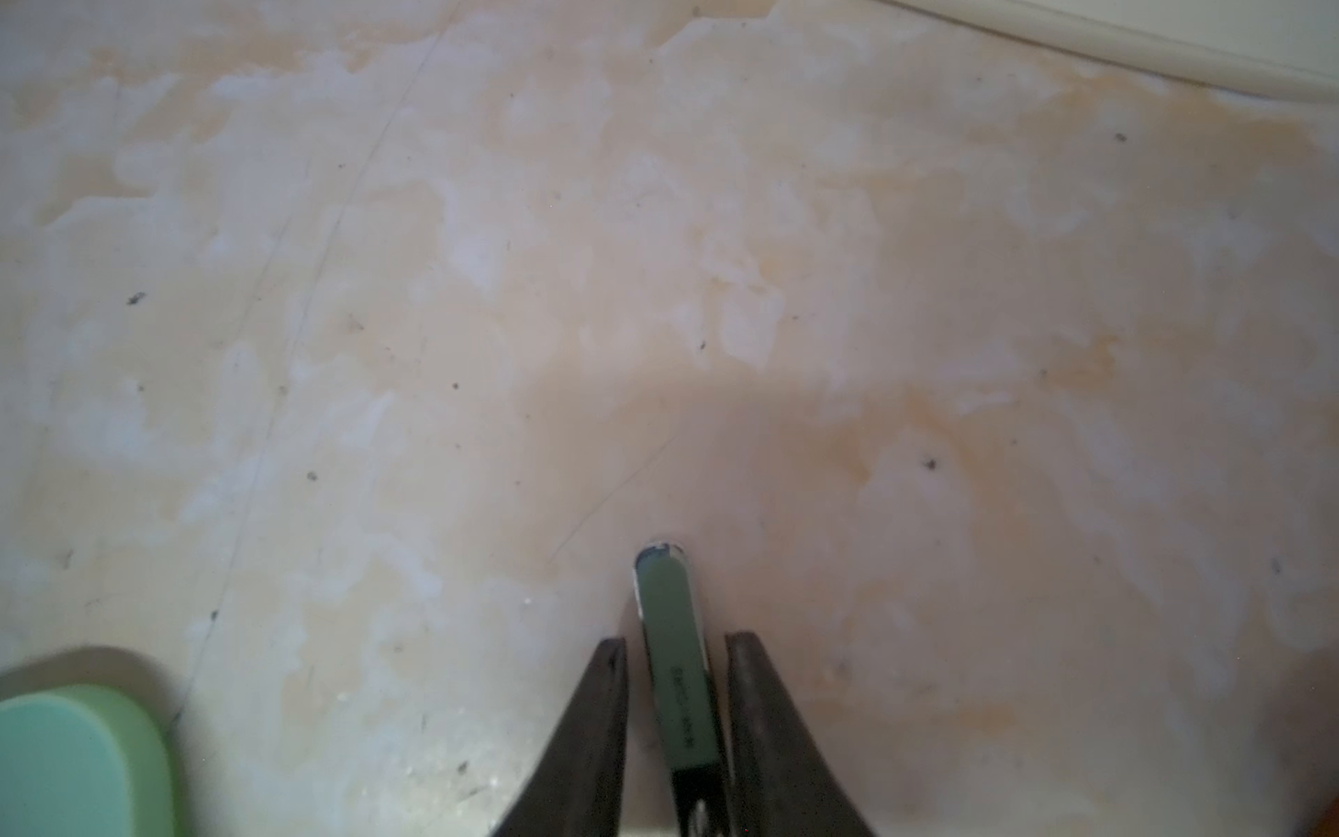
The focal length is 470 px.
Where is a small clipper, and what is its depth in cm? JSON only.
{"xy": [671, 629], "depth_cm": 9.6}
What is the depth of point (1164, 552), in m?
0.099
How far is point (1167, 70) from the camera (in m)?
0.108
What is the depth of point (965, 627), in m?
0.099
